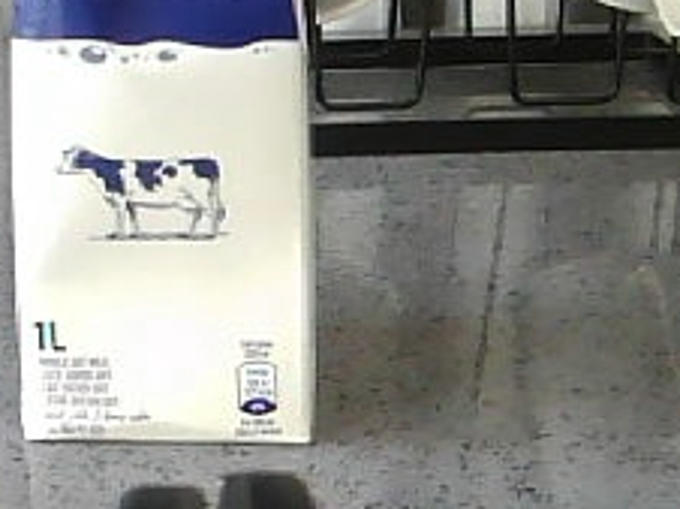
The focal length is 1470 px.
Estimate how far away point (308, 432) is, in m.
0.375
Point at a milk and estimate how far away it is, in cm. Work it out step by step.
Location: (170, 31)
Edge pixels: (14, 24), (300, 21)
Size in pixels = sqrt((300 - 14)^2 + (24 - 21)^2) = 286 px
Physical size: about 6.4 cm
Depth = focal length * physical size / size in pixels = 1470 * 6.4 / 286 = 32.9 cm
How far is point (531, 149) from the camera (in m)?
0.584
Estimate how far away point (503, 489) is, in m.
0.357
